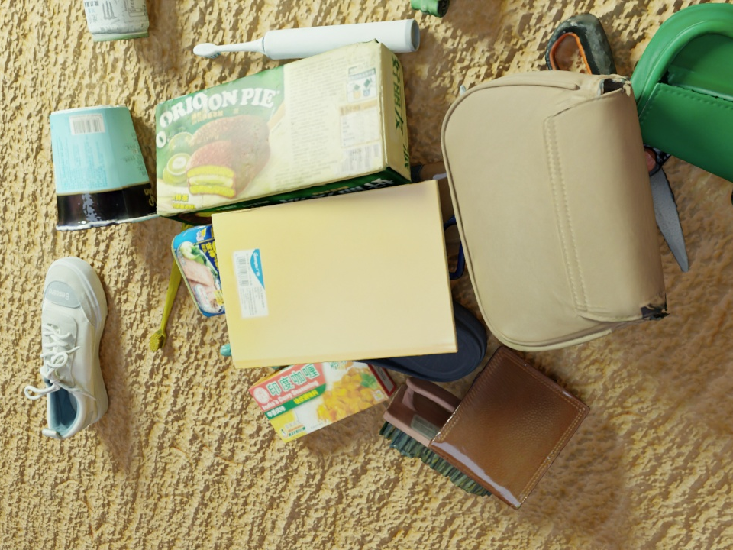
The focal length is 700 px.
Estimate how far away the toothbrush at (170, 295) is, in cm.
80.7
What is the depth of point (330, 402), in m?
0.756
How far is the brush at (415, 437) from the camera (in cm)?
70.2
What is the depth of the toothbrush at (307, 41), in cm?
63.3
